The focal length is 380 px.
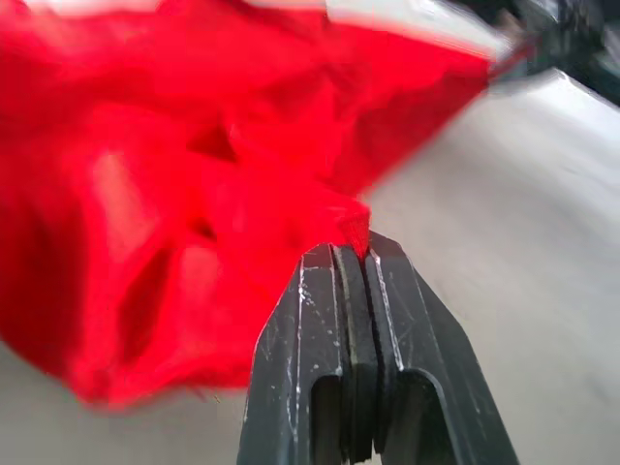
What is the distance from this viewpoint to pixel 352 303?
66 mm

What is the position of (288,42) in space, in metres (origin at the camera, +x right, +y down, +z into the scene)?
(-0.017, -0.141, 0.281)

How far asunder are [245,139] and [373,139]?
85 millimetres

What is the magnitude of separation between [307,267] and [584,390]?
0.205 meters

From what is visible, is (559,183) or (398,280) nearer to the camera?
(398,280)

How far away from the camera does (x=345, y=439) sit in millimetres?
61

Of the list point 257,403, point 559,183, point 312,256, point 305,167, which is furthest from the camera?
point 559,183

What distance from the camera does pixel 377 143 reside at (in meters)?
0.245

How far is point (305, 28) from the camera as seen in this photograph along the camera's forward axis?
11.73 inches

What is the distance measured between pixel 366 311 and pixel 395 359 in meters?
0.010

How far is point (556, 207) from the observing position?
1.015 ft

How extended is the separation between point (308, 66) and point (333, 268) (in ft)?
0.733

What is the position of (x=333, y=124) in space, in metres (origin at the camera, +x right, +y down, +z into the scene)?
(0.014, -0.066, 0.234)

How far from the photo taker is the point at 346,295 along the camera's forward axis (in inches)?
2.65

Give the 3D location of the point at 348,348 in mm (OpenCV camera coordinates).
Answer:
(6, 18, 61)

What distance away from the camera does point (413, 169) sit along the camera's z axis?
0.856ft

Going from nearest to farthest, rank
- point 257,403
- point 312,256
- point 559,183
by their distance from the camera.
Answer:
1. point 257,403
2. point 312,256
3. point 559,183

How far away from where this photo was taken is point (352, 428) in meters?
0.060

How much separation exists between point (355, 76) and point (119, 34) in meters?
0.155

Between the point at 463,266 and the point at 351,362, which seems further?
the point at 463,266

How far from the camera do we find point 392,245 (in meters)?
0.080
